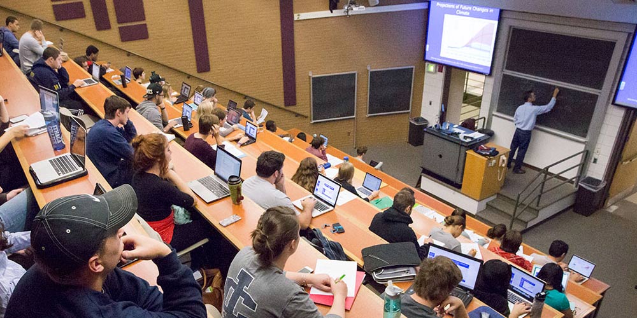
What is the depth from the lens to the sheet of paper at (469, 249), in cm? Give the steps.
Opposite edges: (460, 252), (481, 252)
Actual span parallel to the image plane ≈ 22.6 cm
Span in pixels = 481 - 460 = 21 px
Focal length ≈ 420 px
Distance from the camera = focal length × actual span / span in pixels = 420 × 22.6 / 21 = 452.0 cm
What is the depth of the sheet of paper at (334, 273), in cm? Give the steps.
Opposite edges: (313, 273), (356, 276)
Actual span parallel to the image plane ≈ 26.0 cm
Span in pixels = √((356 - 313)² + (276 - 273)²) = 43 px
Distance from the camera = focal length × actual span / span in pixels = 420 × 26.0 / 43 = 254.0 cm
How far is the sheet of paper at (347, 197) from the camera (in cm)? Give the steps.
Opposite edges: (342, 188), (358, 197)
Actual span parallel to the image plane ≈ 20.2 cm
Span in pixels = √((358 - 342)² + (197 - 188)²) = 18 px
Distance from the camera = focal length × actual span / span in pixels = 420 × 20.2 / 18 = 471.3 cm
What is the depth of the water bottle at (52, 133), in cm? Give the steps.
Opposite edges: (48, 111), (61, 150)
Actual span parallel to the image plane ≈ 33.4 cm
Span in pixels = √((61 - 48)² + (150 - 111)²) = 41 px
Distance from the camera = focal length × actual span / span in pixels = 420 × 33.4 / 41 = 342.1 cm
